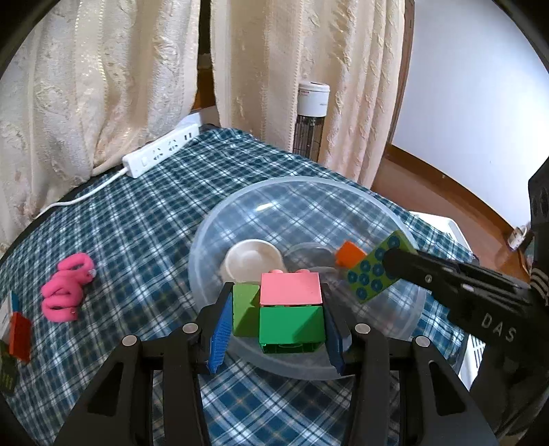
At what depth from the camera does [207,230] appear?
19.8 cm

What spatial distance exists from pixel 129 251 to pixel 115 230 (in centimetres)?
5.8

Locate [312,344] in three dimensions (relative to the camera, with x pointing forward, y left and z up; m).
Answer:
(0.097, -0.019, -0.058)

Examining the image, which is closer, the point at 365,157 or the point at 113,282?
the point at 113,282

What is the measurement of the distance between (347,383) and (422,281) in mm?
100

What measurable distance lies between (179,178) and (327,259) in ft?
0.87

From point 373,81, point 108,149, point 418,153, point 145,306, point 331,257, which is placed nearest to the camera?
point 145,306

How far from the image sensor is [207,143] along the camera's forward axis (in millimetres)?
417

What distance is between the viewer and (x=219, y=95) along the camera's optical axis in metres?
0.43

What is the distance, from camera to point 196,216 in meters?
0.25

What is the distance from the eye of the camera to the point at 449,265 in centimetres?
9.5

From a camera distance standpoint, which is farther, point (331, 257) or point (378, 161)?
point (378, 161)

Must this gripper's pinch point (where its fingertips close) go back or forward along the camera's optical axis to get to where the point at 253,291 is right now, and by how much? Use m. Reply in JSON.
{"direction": "back", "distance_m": 0.024}

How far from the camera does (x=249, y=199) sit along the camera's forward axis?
0.827 ft

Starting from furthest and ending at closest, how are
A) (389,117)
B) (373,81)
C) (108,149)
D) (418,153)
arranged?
(418,153) → (389,117) → (373,81) → (108,149)

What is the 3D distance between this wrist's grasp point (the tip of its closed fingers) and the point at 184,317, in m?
0.10

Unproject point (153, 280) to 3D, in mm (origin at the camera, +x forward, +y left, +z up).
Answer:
(188, 125, -50)

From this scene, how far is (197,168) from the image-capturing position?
34.1 cm

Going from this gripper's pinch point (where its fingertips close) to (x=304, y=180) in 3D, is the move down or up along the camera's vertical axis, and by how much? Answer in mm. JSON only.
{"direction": "up", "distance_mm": 101}

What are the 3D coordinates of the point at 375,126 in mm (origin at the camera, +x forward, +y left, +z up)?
(1092, -622, 659)

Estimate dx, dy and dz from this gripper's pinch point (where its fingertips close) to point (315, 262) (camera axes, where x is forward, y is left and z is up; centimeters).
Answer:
(8.4, -4.2, 0.4)

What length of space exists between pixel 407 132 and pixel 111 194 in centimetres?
260.4

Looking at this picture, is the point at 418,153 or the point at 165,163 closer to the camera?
the point at 165,163

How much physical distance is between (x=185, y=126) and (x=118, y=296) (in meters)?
0.37

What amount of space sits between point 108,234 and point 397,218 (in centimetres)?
37.6

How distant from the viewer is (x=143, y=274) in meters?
0.19

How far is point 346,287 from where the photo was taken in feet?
0.64
